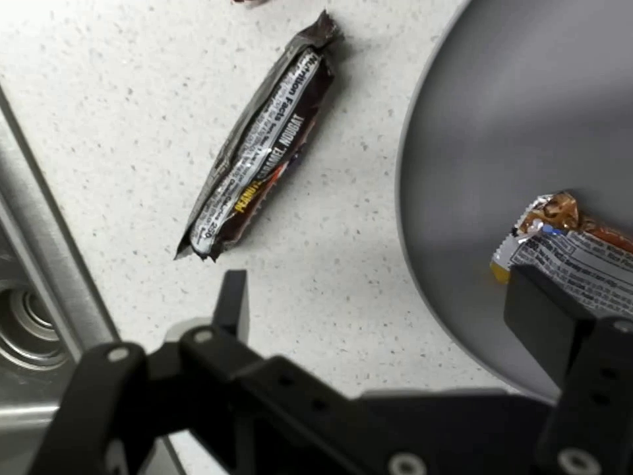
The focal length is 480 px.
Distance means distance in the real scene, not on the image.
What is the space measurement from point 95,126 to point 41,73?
0.124ft

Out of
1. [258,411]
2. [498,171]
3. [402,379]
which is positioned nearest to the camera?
[258,411]

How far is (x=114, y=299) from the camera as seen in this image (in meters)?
0.305

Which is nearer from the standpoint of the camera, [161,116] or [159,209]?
[161,116]

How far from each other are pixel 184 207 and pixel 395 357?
0.502 feet

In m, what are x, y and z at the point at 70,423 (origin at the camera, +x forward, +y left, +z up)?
(0.083, 0.044, -0.033)

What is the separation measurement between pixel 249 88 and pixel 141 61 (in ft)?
0.188

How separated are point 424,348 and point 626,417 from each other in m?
0.209

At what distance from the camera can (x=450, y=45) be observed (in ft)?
0.666

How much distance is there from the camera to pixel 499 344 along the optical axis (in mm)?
266

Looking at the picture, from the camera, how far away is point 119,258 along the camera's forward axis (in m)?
0.291

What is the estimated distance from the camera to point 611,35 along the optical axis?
205 mm

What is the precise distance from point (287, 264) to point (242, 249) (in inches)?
1.09

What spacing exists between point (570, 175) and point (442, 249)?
6.7 cm

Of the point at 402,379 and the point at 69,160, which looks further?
the point at 402,379

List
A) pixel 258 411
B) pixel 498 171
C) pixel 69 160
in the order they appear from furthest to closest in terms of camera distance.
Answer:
1. pixel 69 160
2. pixel 498 171
3. pixel 258 411

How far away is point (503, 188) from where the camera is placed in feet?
0.781

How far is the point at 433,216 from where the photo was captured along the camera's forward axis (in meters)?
0.242

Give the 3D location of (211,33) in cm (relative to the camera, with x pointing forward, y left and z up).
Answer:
(22.7, 5.0, 9.8)

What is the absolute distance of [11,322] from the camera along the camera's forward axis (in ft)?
1.754

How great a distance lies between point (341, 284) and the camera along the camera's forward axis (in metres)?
0.276

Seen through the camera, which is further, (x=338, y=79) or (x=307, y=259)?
(x=307, y=259)

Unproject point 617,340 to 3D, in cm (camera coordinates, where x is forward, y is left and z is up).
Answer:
(10.9, -6.5, -2.2)
